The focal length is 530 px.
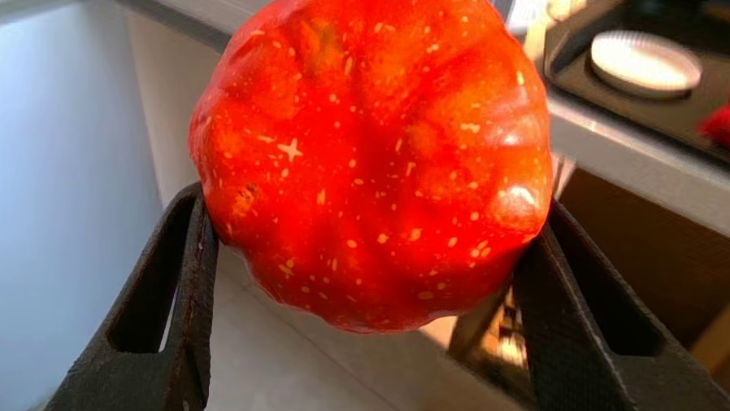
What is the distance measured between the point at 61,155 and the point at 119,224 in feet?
0.681

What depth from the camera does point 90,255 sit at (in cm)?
93.6

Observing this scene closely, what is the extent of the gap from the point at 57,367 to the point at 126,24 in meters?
0.697

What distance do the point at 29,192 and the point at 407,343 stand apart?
2.857ft

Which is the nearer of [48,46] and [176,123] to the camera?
[48,46]

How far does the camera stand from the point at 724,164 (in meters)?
0.442

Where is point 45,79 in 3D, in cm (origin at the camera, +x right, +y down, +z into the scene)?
(-45.5, -18.0, 71.2)

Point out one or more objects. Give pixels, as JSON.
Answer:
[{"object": "fruit", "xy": [371, 137]}]

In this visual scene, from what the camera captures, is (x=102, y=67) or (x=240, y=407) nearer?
(x=102, y=67)

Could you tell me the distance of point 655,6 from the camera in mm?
695

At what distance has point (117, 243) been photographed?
38.63 inches

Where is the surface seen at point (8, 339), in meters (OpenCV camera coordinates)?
(-0.633, 0.238, 0.876)

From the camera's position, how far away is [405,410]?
1.154m

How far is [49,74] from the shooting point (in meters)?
0.710

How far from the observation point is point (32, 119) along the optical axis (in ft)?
2.365

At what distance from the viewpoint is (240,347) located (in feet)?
3.970

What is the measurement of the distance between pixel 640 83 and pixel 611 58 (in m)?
0.052
